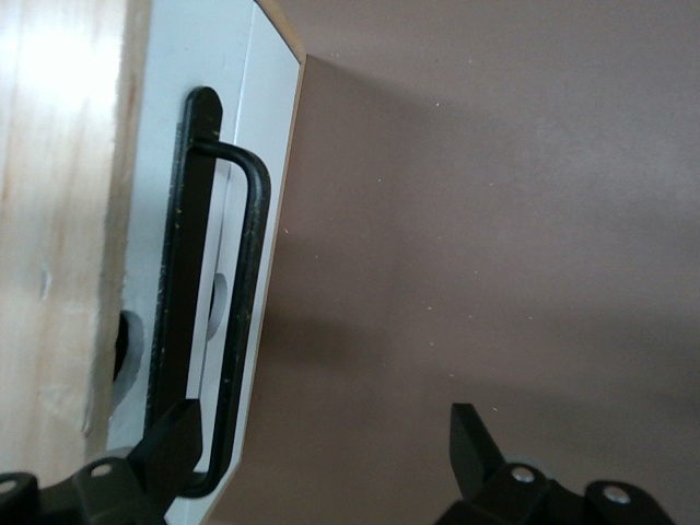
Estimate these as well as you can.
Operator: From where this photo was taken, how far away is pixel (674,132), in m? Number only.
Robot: 0.303
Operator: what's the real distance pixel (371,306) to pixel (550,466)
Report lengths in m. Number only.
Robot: 0.198
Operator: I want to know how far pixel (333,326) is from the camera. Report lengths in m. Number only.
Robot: 0.351
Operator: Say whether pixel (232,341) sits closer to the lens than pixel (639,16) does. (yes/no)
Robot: Yes
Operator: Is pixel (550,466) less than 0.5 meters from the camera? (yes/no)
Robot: Yes
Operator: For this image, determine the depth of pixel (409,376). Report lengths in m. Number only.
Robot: 0.349
